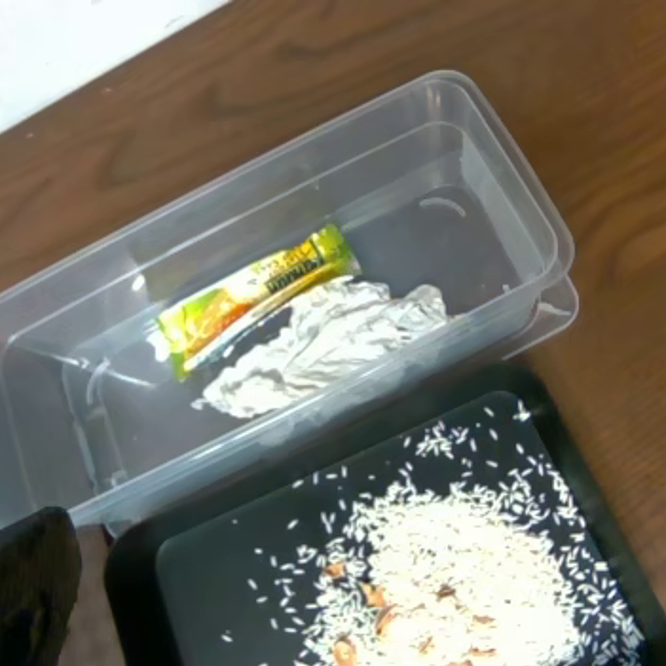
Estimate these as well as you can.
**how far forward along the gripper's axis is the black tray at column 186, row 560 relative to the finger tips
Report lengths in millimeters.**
Estimated 213 mm.

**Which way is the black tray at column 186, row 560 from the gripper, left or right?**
Left, I think.

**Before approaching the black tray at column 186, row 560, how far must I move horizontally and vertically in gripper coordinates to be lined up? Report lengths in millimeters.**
It's 116 mm to the left and 208 mm down.

